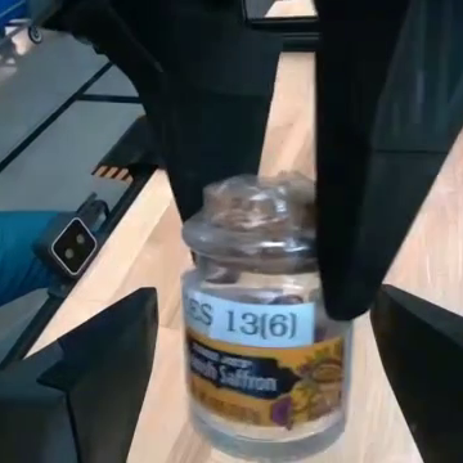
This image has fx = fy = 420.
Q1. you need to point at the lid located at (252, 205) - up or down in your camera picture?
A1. That's a move up.

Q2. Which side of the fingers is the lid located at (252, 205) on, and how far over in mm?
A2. Just about 4 mm left.

